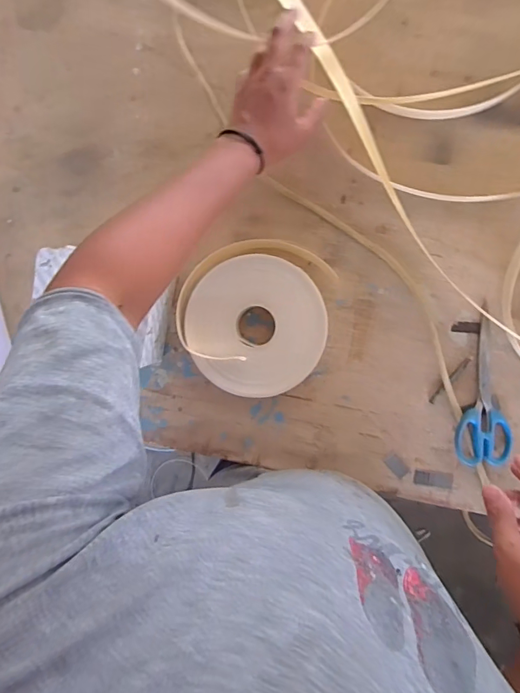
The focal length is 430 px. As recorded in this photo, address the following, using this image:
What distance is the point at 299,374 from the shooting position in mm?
550

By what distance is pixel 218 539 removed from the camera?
0.245 meters

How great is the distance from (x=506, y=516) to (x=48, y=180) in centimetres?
67.8

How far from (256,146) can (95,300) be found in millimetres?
237

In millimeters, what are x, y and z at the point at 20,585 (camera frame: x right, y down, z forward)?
(-101, 101, 184)

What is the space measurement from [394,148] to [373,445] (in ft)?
1.264

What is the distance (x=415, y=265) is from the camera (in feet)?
1.832

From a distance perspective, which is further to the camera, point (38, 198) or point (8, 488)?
point (38, 198)

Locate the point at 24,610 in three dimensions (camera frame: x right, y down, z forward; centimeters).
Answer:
(-9.6, 10.8, 17.8)

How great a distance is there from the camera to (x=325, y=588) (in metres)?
0.242

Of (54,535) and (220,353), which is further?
(220,353)

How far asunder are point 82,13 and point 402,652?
0.772m

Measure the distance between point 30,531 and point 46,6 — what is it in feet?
2.271

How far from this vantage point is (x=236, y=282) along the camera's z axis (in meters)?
0.545

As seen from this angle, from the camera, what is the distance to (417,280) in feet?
1.836

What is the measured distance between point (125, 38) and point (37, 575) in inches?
25.50

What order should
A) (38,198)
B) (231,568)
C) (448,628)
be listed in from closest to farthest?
(231,568) → (448,628) → (38,198)

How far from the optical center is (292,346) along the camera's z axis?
0.547 meters

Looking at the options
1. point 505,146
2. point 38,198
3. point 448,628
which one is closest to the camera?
point 448,628

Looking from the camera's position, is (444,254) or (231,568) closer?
(231,568)

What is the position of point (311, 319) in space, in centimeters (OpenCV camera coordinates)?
(6.4, -3.3, 54.2)

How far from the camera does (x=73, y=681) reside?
17.7 cm

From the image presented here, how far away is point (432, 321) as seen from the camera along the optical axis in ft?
1.840
